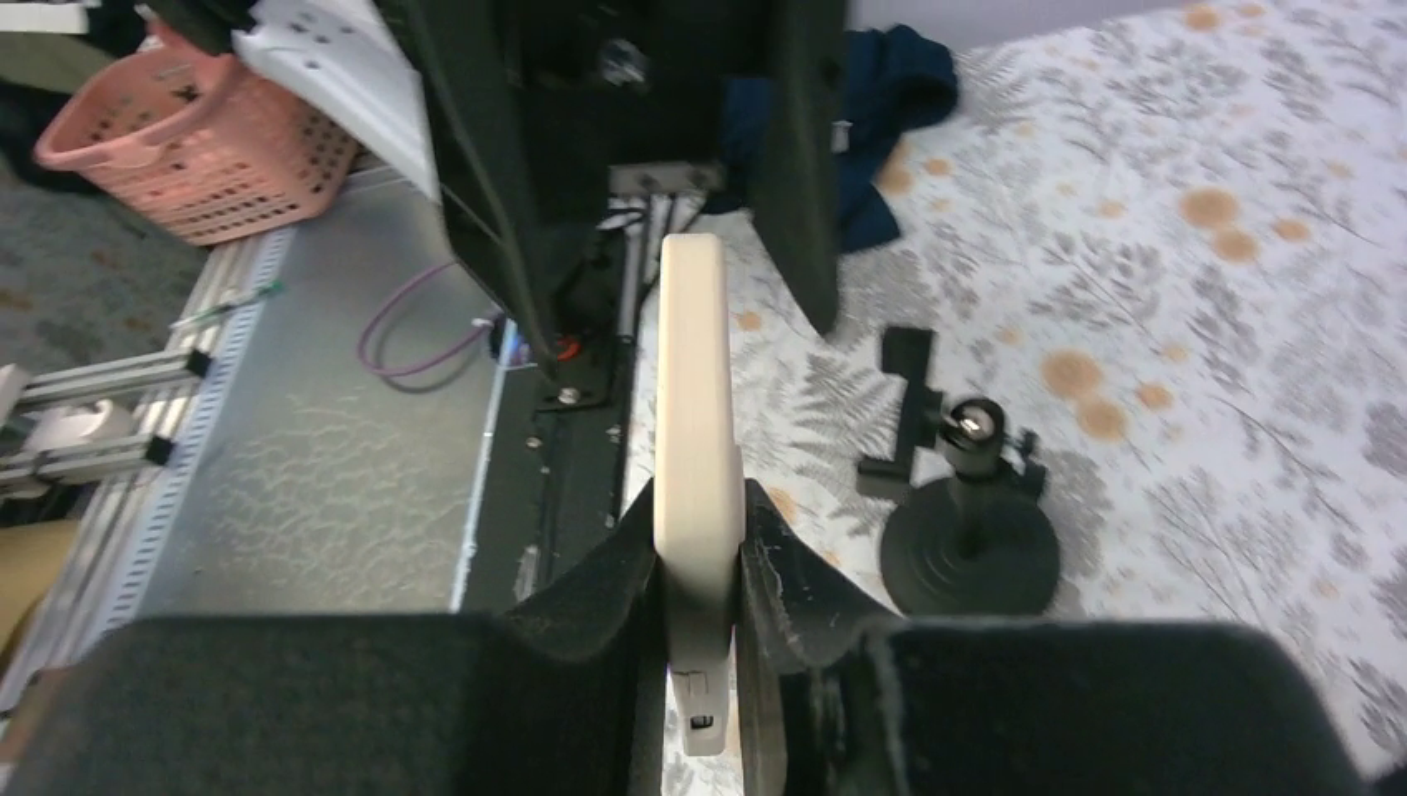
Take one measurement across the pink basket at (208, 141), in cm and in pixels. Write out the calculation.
Physical span ~ 32.2 cm
Edges: (86, 84), (325, 209)
Span in pixels = sqrt((325 - 86)**2 + (209 - 84)**2) = 270 px
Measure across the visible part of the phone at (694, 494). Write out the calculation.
Physical span ~ 1.3 cm
Edges: (654, 496), (744, 493)
Span in pixels = sqrt((744 - 654)**2 + (496 - 493)**2) = 90 px
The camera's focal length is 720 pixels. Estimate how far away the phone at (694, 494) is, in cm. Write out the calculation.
Distance from the camera = focal length * physical span / span in pixels = 720 * 1.3 / 90 = 10.4 cm
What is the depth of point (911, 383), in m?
0.307
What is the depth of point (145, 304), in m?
2.028
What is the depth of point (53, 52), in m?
1.759
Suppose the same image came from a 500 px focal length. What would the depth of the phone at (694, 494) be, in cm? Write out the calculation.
Distance from the camera = focal length * physical span / span in pixels = 500 * 1.3 / 90 = 7.2 cm
